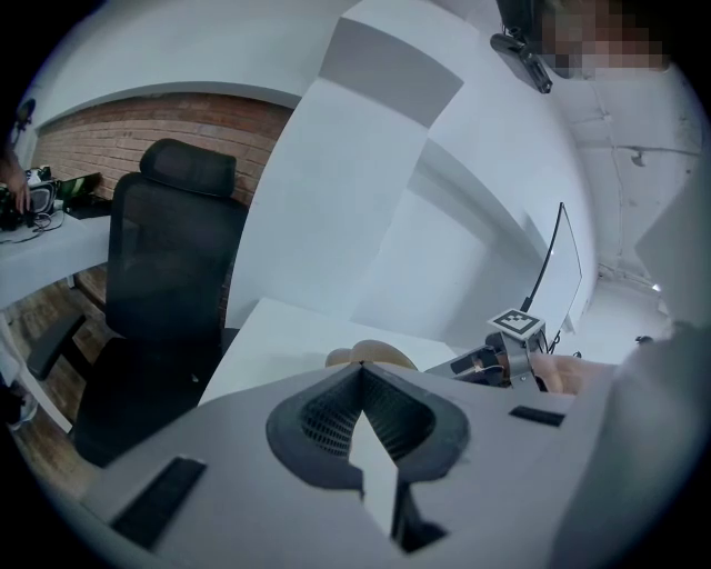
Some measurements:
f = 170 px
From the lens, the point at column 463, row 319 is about 97 cm away.
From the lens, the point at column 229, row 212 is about 48 cm away.
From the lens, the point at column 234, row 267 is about 46 cm away.
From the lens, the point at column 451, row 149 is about 48 cm away.
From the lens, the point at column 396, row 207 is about 49 cm away.
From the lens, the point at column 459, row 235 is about 77 cm away.
